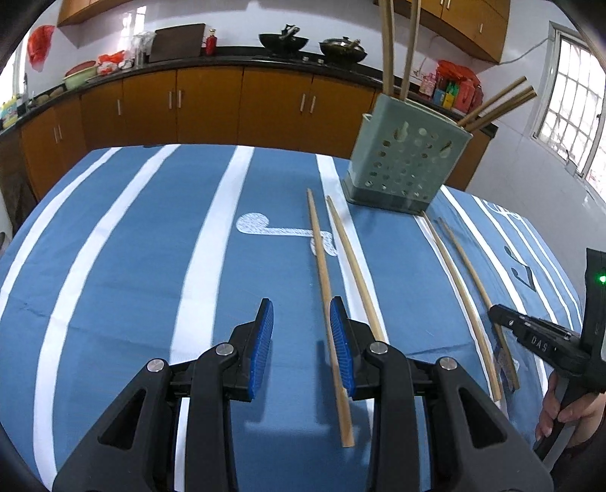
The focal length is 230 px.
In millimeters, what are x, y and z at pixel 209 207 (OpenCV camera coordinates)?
(-100, -41, 236)

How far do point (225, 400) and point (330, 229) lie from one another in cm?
20.7

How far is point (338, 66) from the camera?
1.19 metres

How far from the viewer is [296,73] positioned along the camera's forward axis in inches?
39.74

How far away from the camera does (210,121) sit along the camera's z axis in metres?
1.13

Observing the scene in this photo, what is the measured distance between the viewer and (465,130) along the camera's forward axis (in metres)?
0.21

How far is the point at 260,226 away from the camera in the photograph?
0.755 ft

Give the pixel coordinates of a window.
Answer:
(576, 106)

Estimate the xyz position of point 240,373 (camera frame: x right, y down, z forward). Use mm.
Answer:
(-21, 43, 68)

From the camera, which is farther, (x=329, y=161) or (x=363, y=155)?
(x=329, y=161)

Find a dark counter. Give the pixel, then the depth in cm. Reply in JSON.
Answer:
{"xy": [227, 61], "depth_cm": 89.6}

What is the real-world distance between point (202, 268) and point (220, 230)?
0.159ft

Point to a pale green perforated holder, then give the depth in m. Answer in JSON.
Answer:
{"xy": [409, 159], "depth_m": 0.245}

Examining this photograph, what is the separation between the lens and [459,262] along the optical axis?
255 millimetres

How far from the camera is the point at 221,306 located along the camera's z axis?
162 mm

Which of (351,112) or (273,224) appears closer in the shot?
(273,224)

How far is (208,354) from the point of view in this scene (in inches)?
2.86

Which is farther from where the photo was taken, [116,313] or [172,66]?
[172,66]

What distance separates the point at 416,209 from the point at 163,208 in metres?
0.32

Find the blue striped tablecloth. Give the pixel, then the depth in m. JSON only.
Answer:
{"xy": [133, 284], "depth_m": 0.154}

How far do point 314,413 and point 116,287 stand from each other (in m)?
0.18
